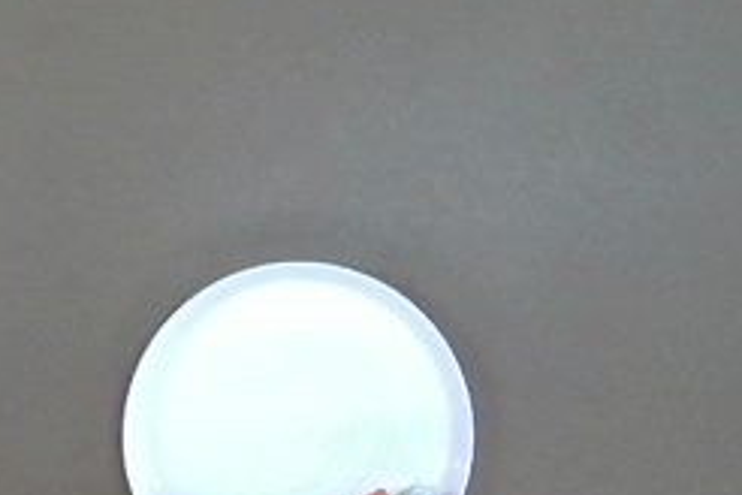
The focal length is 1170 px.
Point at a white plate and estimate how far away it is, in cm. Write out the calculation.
Pixel: (300, 387)
Edge pixels: (125, 437), (472, 437)
Apparent size = 472 - 125 = 347 px
True size ≈ 18.4 cm
Distance from the camera = focal length * true size / apparent size = 1170 * 18.4 / 347 = 62.0 cm
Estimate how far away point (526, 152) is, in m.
0.620
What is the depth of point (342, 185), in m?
0.624
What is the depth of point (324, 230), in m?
0.626
